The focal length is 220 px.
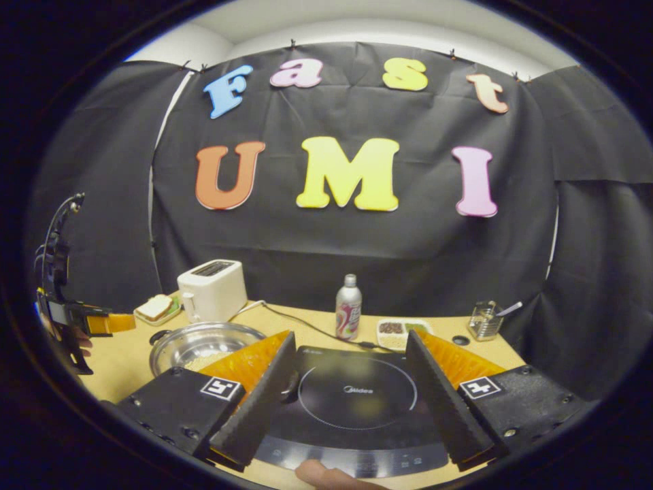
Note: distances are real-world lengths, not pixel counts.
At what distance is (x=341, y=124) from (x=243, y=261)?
0.72 meters

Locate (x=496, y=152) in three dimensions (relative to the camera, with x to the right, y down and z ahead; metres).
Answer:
(0.656, -0.429, 0.588)

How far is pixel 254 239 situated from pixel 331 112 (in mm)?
642

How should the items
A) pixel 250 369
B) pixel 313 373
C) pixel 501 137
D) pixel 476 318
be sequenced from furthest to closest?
pixel 501 137 → pixel 476 318 → pixel 313 373 → pixel 250 369

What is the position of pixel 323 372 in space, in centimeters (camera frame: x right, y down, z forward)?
(-1.2, 27.6, 35.4)

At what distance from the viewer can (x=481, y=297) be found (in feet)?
2.27

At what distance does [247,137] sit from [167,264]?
794 millimetres

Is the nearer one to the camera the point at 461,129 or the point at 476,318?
the point at 476,318

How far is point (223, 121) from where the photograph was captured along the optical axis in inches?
30.07

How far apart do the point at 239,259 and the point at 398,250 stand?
2.066 feet

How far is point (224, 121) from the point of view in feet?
2.50

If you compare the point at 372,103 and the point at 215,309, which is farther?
the point at 372,103

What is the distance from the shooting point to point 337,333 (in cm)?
54.4

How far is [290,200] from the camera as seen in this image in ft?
2.57

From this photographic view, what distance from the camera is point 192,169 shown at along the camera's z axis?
2.655 ft

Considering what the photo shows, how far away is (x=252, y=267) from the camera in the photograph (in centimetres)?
85.3

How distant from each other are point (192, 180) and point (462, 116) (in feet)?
3.93

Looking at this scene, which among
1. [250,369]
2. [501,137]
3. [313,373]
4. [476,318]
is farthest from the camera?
[501,137]

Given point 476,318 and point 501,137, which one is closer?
point 476,318

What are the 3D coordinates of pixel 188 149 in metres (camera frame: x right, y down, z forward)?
(-0.682, -0.520, 0.798)

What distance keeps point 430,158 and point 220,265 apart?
84.6 cm

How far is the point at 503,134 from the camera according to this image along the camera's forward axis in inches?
21.96

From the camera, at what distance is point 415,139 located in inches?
26.59
